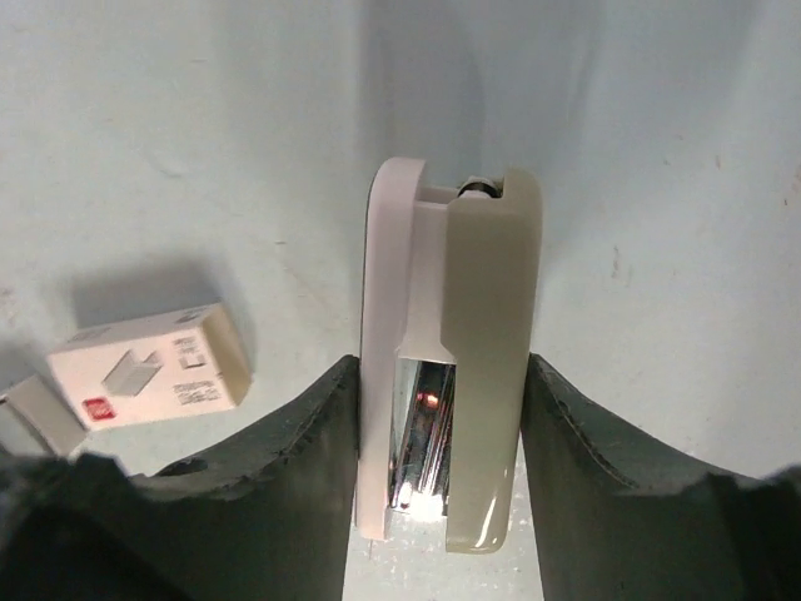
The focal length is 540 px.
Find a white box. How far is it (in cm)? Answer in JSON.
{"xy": [155, 368], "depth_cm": 16.4}
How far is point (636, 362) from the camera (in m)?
0.17
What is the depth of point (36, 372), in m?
0.19
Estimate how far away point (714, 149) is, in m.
0.14
